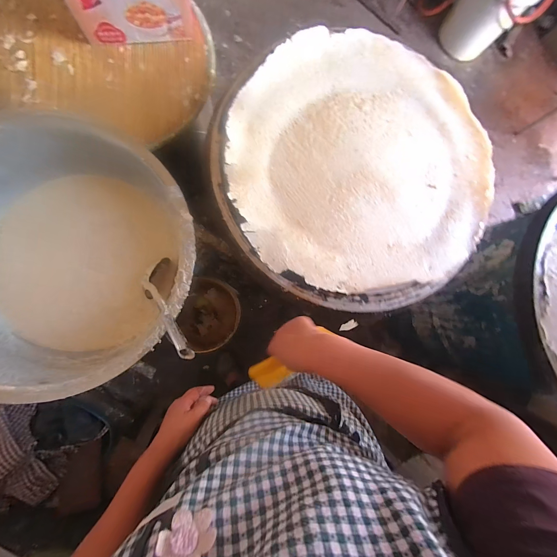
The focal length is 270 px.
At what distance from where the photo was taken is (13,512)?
2.176 ft

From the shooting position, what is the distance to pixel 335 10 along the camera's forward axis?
1.465m

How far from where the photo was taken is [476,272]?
0.817 meters

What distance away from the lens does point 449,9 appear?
4.981 feet

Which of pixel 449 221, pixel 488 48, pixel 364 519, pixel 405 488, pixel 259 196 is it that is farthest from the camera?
pixel 488 48

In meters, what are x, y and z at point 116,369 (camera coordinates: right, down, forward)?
(-0.312, 0.175, 0.514)

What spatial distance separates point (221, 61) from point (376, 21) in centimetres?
88.1

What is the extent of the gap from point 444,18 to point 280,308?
1921 mm

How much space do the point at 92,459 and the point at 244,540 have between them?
85.7 cm

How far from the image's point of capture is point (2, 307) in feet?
2.028

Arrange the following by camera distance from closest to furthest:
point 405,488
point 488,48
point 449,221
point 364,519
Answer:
point 364,519 → point 405,488 → point 449,221 → point 488,48

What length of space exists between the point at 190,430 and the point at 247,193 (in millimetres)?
425

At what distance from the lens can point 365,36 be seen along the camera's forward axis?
0.591 metres

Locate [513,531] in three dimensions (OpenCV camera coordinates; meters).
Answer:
(0.150, 0.162, 0.171)

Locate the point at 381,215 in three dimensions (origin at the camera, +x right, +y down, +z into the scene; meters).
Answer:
(0.222, -0.134, 0.573)

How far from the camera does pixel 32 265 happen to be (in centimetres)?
64.8

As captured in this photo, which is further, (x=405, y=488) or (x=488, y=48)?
(x=488, y=48)

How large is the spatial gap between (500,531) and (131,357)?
0.555m

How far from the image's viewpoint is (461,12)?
144.4 centimetres

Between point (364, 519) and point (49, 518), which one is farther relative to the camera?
point (49, 518)

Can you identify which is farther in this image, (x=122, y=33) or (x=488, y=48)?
(x=488, y=48)

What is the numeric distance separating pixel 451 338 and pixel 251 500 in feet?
3.061

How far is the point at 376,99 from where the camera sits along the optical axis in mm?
593
